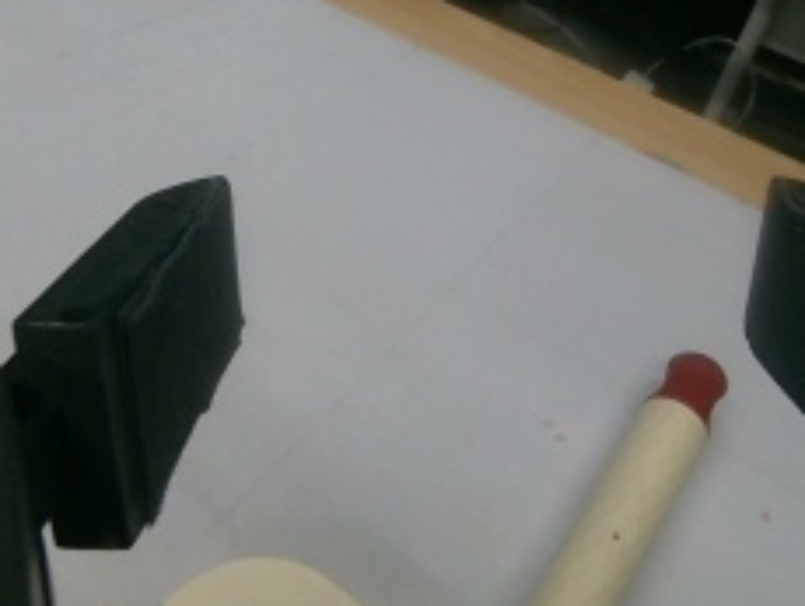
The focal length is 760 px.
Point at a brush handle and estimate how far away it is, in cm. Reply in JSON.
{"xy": [589, 572], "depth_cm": 21.8}
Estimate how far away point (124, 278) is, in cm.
7.2
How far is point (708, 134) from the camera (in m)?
0.46
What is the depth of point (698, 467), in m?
0.26
